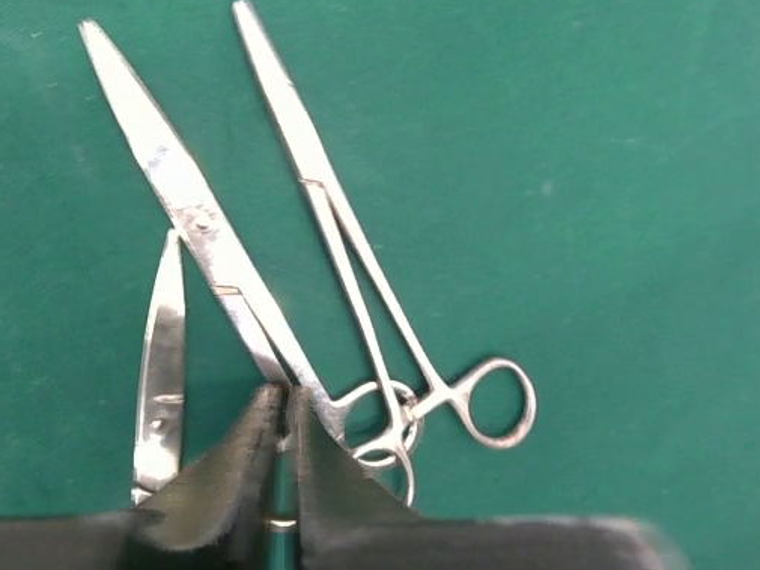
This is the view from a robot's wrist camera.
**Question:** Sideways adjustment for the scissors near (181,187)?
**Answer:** 2.3 centimetres to the left

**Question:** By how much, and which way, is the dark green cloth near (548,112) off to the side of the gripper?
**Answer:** 7.1 centimetres to the right

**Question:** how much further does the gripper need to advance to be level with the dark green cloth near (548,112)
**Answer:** 6.2 centimetres

